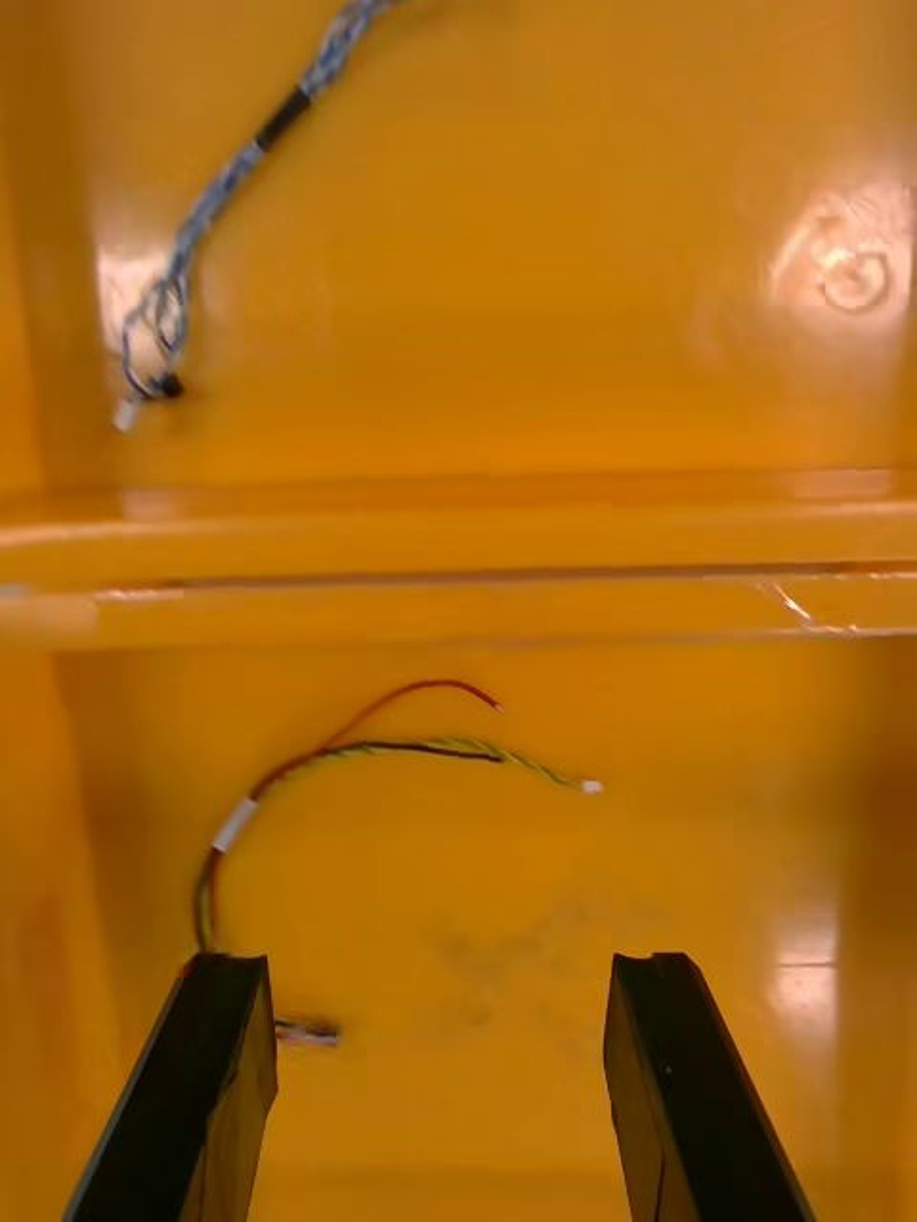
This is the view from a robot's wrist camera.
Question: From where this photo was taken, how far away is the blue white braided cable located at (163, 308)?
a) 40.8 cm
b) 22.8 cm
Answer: b) 22.8 cm

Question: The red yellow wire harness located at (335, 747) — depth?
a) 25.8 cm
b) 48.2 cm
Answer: a) 25.8 cm

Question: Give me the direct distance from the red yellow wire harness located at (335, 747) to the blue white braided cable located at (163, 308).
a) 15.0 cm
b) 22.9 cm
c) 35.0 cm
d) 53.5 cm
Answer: a) 15.0 cm

